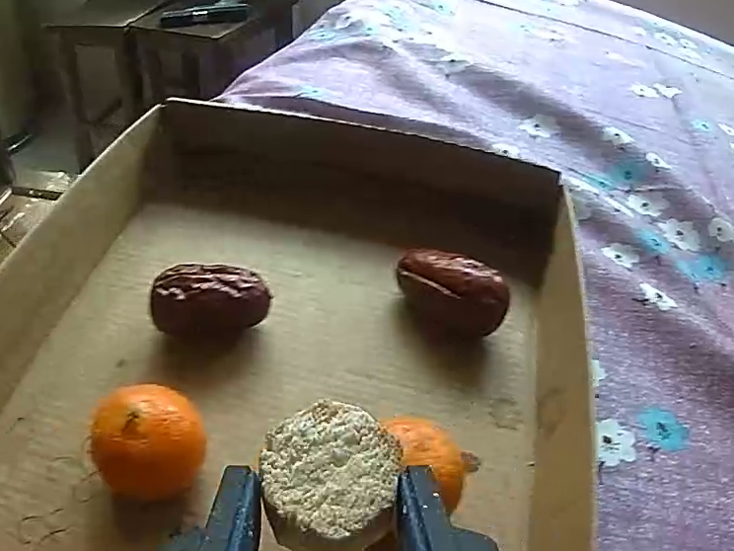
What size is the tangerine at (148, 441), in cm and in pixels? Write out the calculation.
Real size ≈ 3.5 cm
Edges: (148, 383), (148, 500)
Size in pixels = 500 - 383 = 117 px
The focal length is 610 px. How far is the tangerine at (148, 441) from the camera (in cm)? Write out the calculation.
Depth = focal length × real size / size in pixels = 610 × 3.5 / 117 = 18.2 cm
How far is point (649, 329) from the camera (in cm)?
26.0
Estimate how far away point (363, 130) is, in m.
0.276
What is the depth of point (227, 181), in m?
0.298
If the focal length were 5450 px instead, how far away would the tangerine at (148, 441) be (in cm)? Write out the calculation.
Depth = focal length × real size / size in pixels = 5450 × 3.5 / 117 = 163.0 cm
